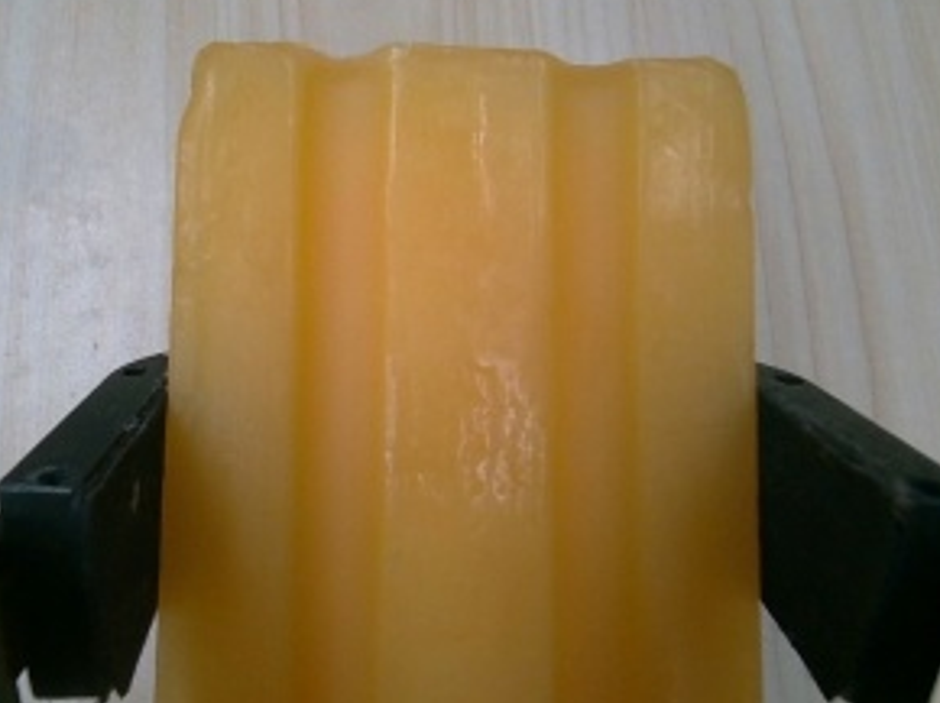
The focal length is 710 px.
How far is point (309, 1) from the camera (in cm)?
19.9
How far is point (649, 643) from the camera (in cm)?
7.5
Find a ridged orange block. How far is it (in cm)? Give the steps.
Position in the image: (461, 474)
Edges: (173, 387), (753, 387)
Span in pixels = 753 - 173 = 580 px
True span ≈ 6.6 cm
Distance = focal length · true span / span in pixels = 710 · 6.6 / 580 = 8.1 cm
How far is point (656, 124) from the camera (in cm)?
8.2
